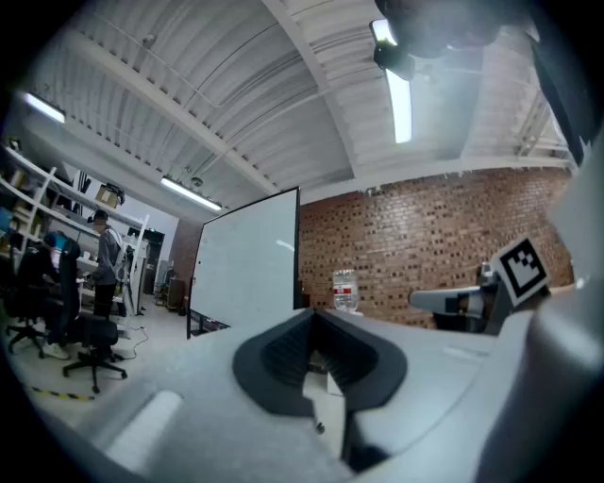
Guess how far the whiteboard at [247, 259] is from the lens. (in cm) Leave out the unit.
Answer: 76.4
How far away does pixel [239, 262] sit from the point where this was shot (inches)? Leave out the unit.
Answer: 31.1
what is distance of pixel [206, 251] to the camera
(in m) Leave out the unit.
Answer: 1.002
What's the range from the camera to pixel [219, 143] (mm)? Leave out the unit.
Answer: 1308
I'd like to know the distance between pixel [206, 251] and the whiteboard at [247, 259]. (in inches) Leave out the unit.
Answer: 20.7
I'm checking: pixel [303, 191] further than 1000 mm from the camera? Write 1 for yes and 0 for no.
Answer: 1
